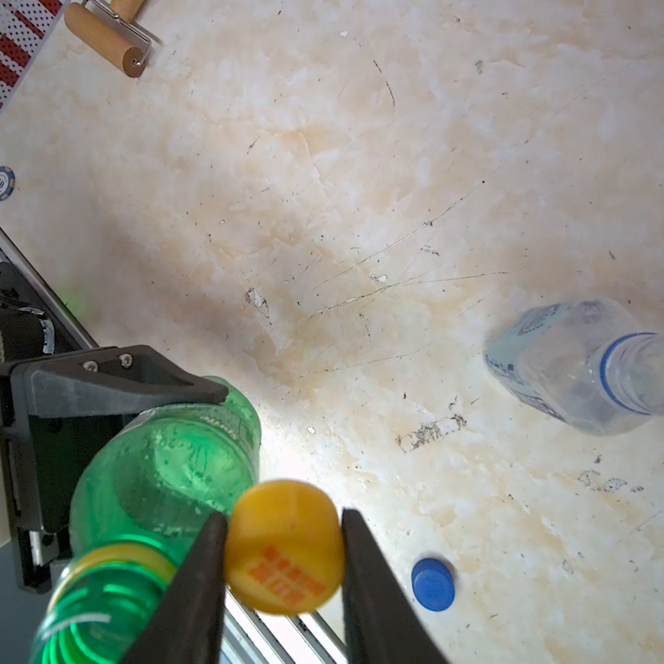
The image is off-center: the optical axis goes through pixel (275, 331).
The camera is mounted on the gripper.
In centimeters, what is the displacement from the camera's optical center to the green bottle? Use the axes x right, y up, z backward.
(-3.6, -4.4, -12.3)
